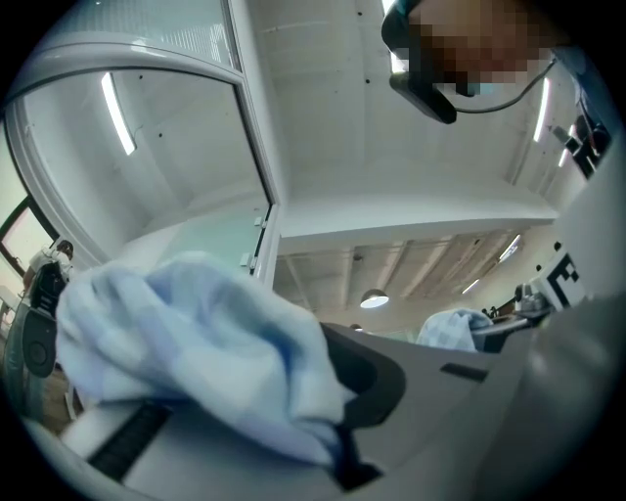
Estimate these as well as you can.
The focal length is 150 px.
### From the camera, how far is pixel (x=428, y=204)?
about 1280 mm

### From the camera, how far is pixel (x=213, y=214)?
about 1111 mm

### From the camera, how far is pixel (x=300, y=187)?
about 1732 mm

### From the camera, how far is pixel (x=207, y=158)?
about 1589 mm

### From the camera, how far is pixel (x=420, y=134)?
about 1574 mm

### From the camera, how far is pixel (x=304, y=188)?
about 1705 mm

